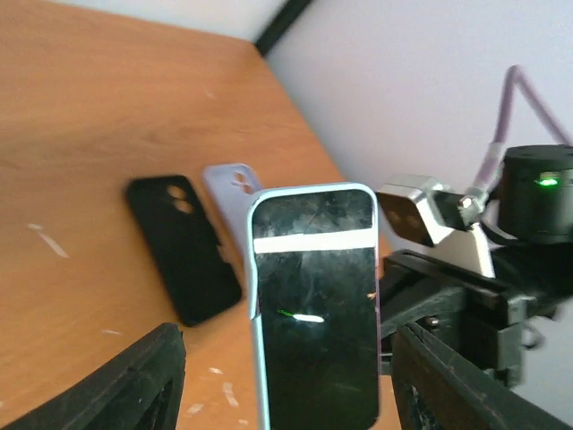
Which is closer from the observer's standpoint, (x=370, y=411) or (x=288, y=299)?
(x=288, y=299)

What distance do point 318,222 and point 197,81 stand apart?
0.40 metres

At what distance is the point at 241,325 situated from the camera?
34.8 cm

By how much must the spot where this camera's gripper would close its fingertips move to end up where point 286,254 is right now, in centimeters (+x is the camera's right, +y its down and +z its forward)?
(0.0, -1.5, 8.4)

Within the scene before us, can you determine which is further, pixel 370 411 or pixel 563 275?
pixel 563 275

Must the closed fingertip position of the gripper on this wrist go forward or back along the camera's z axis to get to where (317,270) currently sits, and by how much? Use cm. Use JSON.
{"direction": "forward", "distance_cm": 9.1}

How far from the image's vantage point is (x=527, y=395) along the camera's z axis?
24.67 inches

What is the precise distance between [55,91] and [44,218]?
140mm

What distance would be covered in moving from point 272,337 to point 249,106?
0.45 m

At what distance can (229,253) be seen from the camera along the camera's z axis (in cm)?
38.3

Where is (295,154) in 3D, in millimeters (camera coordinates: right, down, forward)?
(20, -103, 585)

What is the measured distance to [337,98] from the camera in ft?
2.21

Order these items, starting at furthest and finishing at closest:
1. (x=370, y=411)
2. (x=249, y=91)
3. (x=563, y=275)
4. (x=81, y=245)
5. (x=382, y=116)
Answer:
(x=382, y=116), (x=249, y=91), (x=81, y=245), (x=563, y=275), (x=370, y=411)

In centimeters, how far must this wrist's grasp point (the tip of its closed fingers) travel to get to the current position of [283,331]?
9.2

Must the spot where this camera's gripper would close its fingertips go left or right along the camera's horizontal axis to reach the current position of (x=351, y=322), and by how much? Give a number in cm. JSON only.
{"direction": "right", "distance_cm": 3.7}

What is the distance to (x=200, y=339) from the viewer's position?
31.1 centimetres

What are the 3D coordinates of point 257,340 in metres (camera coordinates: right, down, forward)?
(-0.013, 0.064, 0.179)

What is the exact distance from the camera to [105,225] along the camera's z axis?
0.30 meters

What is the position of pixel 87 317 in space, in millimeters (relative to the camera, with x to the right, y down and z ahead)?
(-146, 76, 258)

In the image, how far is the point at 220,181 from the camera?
0.43 metres

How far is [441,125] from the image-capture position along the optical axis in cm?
58.9

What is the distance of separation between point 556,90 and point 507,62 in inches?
3.09

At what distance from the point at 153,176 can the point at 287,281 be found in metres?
0.24

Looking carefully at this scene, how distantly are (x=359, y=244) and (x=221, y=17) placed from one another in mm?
557

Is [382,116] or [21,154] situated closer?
[21,154]

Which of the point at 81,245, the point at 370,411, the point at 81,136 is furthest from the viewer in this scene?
the point at 81,136

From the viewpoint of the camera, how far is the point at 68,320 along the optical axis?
0.25m
